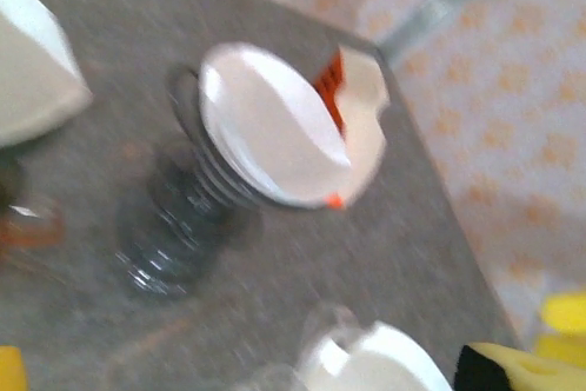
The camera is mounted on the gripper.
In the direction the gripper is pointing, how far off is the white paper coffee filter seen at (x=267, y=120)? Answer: 0.19 meters
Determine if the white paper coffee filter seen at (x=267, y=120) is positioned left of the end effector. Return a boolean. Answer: false
